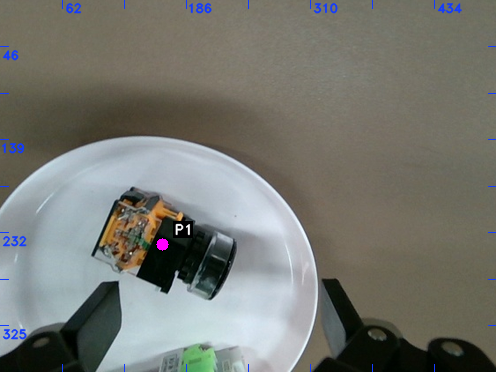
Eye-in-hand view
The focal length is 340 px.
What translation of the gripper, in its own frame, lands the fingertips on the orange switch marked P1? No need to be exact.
1 in left; 1 in up; 0 in forward.
